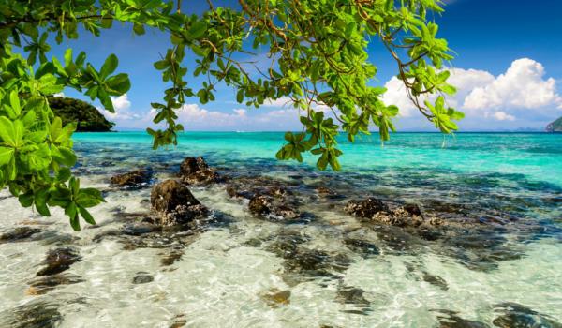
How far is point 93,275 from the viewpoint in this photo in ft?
17.7

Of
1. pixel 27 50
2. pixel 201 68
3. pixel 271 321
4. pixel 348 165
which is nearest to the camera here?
pixel 27 50

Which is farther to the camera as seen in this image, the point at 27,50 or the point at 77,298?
the point at 77,298

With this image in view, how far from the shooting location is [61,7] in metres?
1.70

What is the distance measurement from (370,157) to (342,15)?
98.2 ft

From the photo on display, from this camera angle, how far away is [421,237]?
7609mm

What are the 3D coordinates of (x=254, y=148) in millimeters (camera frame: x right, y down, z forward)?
(-3676, -2128, 46562)

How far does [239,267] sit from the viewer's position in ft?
19.1

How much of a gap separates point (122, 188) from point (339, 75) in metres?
12.1

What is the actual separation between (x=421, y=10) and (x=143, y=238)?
666 centimetres

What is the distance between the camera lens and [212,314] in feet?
14.7

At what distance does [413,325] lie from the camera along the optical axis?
4.30m

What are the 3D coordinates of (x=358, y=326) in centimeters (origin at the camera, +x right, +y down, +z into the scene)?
(97, 205, 426)

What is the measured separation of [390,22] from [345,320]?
12.1 ft

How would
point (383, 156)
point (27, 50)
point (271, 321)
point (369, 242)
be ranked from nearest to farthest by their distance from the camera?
point (27, 50) → point (271, 321) → point (369, 242) → point (383, 156)

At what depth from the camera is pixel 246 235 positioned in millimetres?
7449

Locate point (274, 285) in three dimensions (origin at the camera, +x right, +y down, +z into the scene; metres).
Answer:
(-0.09, 1.87, 5.20)

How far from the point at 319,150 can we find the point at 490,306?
4.11 m

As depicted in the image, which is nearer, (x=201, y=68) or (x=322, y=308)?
(x=201, y=68)

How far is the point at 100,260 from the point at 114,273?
64cm

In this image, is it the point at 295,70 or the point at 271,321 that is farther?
the point at 271,321

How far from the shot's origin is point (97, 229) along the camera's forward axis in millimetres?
7578

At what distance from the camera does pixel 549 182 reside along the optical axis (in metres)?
17.5
